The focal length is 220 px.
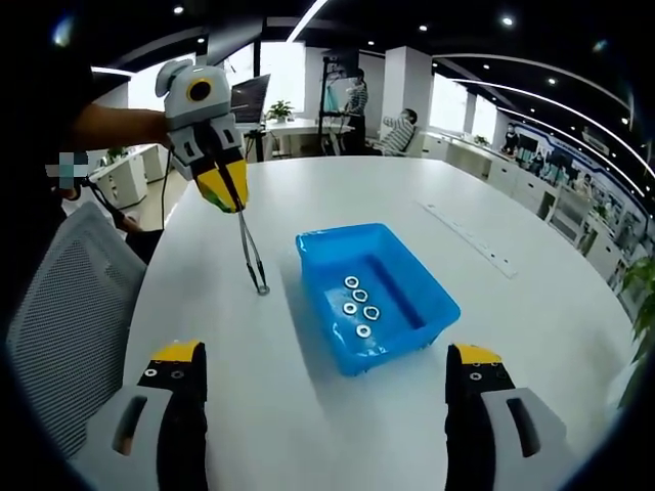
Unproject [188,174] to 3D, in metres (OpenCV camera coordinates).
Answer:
(-0.134, -0.072, 0.166)

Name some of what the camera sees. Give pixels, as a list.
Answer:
- tweezers [249, 251]

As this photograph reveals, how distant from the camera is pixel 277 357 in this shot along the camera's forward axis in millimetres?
186

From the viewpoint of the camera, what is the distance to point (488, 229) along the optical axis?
0.413 m

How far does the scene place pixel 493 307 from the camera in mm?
235

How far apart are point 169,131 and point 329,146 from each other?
2371mm

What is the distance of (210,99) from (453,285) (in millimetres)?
386

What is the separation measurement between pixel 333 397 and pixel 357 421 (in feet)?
0.105

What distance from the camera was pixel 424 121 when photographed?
3.548 metres

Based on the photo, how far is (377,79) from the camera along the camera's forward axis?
3331 millimetres

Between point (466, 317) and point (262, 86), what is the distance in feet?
3.218

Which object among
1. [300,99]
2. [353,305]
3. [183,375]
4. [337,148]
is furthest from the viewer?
[300,99]

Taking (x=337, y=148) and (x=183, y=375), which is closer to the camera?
(x=183, y=375)

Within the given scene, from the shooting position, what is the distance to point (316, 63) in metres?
3.074

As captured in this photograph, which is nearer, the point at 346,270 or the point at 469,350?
the point at 469,350

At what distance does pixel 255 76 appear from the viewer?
706 millimetres

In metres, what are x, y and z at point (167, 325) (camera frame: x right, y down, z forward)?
(-0.191, 0.090, 0.192)

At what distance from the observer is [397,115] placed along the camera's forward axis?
132.74 inches
